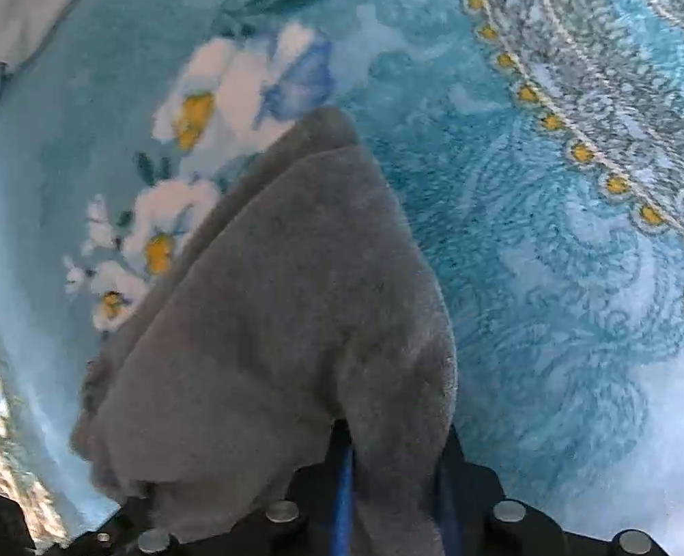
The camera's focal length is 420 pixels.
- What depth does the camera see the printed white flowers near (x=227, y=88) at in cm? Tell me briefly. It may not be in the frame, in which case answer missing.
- Approximately 16.9cm.
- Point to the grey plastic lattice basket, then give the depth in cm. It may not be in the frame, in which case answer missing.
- missing
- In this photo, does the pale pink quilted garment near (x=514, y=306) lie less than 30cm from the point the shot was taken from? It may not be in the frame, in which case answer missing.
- missing
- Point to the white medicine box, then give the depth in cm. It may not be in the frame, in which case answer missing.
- missing
